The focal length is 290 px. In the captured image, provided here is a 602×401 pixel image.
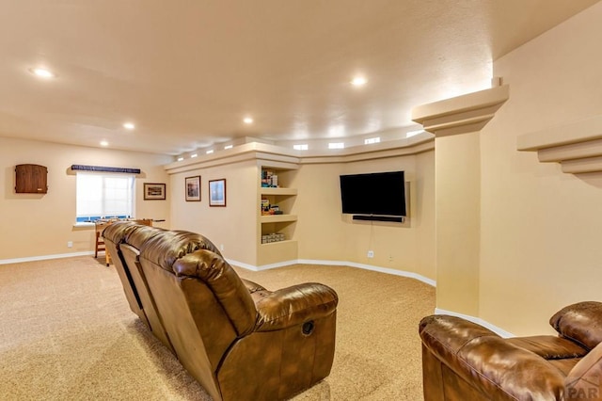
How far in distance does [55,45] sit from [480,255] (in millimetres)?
4079

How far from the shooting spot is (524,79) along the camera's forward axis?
2.33 m

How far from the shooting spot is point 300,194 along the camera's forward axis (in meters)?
5.77

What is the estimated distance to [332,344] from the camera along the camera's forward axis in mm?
1924

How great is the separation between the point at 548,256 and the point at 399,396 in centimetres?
156

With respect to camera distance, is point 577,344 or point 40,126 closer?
point 577,344

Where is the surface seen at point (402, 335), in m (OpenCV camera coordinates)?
(0.93, 1.25, 2.65)

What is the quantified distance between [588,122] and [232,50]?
249cm

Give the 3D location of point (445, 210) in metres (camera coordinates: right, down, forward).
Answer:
(1.49, 0.10, 2.96)

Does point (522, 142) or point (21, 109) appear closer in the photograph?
point (522, 142)

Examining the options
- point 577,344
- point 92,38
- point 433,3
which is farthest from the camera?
point 92,38

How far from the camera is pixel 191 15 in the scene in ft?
6.37

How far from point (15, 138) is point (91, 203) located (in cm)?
182

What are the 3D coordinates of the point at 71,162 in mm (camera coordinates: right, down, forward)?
(-5032, -834, 6277)

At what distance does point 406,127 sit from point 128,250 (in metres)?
4.42

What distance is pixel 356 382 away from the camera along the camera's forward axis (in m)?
1.95

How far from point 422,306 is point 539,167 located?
1942 mm

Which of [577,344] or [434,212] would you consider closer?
[577,344]

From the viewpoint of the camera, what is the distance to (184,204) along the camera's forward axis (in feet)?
22.9

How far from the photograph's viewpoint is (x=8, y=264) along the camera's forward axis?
217 inches

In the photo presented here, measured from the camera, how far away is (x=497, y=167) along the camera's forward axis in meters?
2.57

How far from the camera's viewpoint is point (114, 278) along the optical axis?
457cm

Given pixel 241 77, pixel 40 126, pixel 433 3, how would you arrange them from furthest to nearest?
pixel 40 126
pixel 241 77
pixel 433 3
